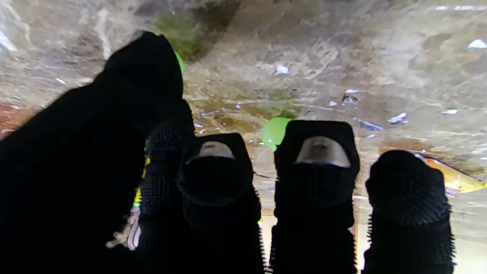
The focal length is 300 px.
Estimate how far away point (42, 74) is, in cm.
17.1
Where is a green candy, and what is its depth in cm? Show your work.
Position in the image: (274, 129)
Edge pixels: (267, 146), (280, 117)
Size in the image = √((280 - 267)² + (146 - 117)²) = 32 px
True size ≈ 1.7 cm
Distance = focal length × true size / size in the image = 300 × 1.7 / 32 = 15.9 cm
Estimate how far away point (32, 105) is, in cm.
22.9
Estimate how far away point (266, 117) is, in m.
0.164
